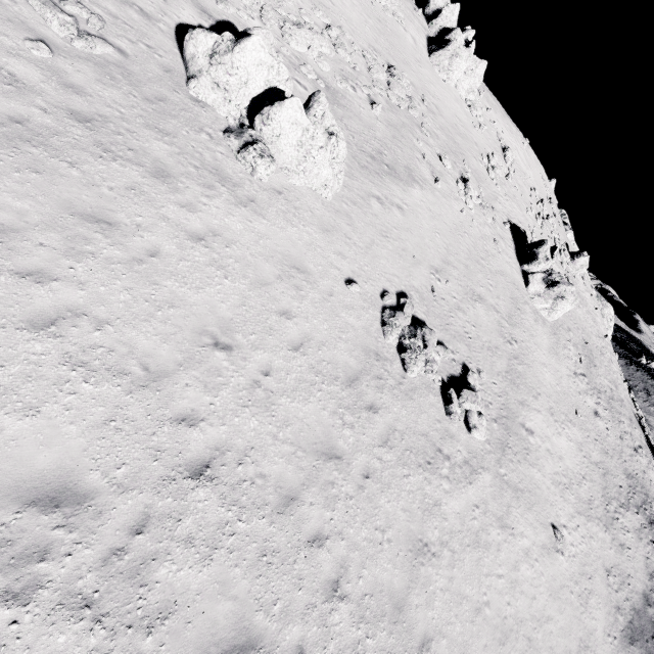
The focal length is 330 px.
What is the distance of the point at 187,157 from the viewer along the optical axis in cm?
1023

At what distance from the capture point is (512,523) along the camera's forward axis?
13008mm

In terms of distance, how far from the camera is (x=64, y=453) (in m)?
5.69

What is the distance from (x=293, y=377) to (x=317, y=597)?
5.05 metres

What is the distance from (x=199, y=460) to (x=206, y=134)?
10.4 m

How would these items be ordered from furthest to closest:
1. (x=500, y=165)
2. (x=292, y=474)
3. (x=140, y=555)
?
(x=500, y=165)
(x=292, y=474)
(x=140, y=555)

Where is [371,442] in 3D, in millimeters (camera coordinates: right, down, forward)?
(1373, 3583, 10102)

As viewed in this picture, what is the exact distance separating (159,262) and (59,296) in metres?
2.26

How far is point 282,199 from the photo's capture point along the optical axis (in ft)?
39.6

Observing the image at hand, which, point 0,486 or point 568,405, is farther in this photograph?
point 568,405

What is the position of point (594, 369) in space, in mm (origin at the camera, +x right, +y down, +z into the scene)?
(24975, 3964, 30562)

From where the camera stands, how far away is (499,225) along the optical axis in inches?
1070

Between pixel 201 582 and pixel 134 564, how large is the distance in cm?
127

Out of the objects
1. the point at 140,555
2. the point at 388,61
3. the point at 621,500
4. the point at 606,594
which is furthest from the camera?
the point at 388,61

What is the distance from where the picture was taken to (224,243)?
9688mm

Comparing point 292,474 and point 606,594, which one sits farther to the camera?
point 606,594

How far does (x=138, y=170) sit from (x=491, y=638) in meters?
17.1

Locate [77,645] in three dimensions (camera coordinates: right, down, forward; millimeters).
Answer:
(-3692, 4704, 4832)

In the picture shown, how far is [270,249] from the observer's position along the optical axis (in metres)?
10.8

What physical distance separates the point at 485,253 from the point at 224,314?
815 inches

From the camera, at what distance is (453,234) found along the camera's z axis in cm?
2073

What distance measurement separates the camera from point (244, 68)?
36.8ft
